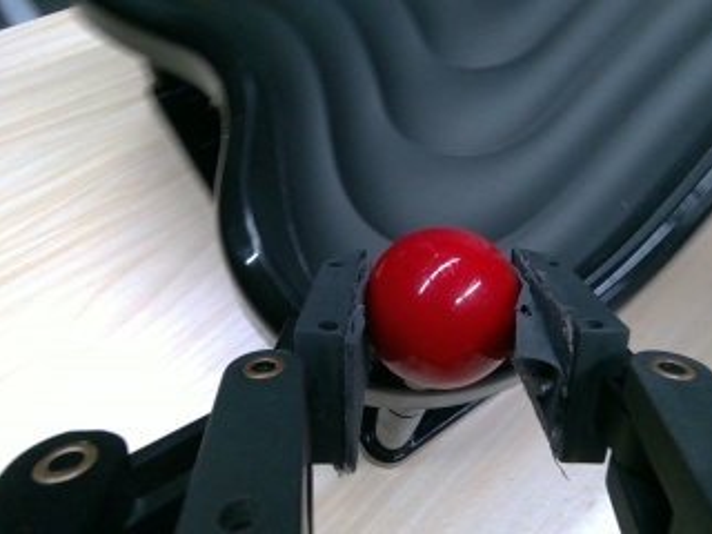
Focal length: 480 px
What distance separates pixel x=92, y=312 from the camera?
Its depth is about 24.6 cm.
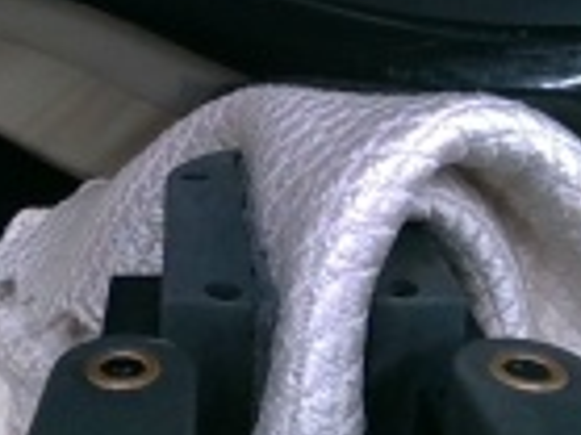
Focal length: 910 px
What distance separates pixel x=403, y=407 from the camera?
Its depth is about 8.4 cm.
